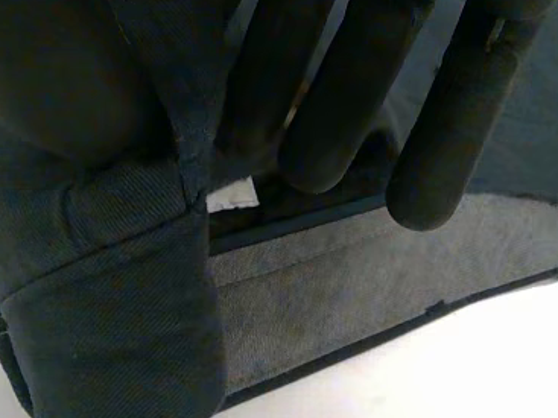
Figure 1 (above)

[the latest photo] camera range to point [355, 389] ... 7.9 in
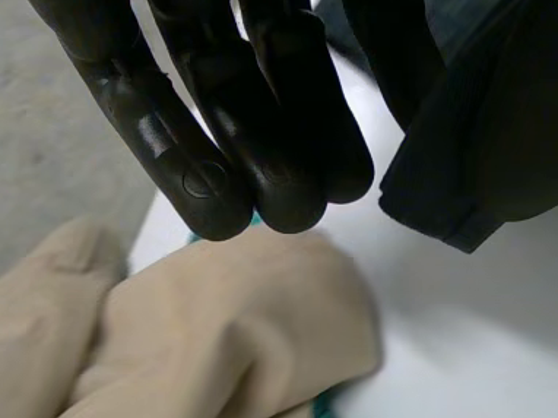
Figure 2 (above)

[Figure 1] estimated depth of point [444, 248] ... 9.5 in
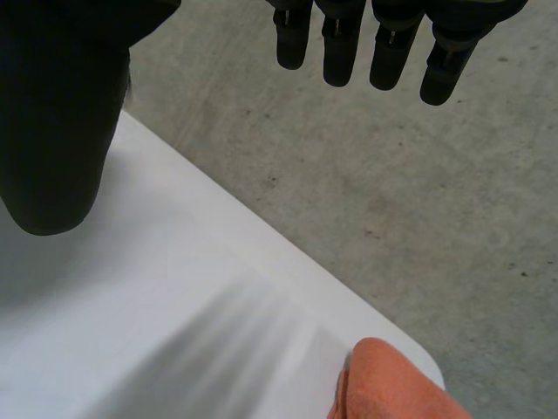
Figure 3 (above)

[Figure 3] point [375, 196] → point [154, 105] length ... 18.6 in
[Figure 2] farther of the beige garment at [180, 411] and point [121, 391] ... point [121, 391]
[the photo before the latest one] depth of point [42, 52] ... 19.0 in
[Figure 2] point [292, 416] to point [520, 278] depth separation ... 1.2 in
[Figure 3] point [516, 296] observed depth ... 21.9 in
